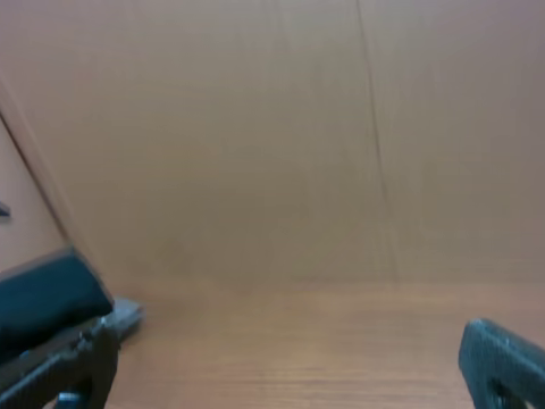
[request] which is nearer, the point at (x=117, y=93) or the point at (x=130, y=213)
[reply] The point at (x=117, y=93).
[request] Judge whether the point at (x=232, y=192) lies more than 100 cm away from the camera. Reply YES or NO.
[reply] NO.
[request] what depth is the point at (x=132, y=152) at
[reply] Approximately 85.3 cm.
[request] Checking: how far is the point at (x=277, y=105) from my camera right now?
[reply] Approximately 67.9 cm.
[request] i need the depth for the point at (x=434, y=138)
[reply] Approximately 59.8 cm.
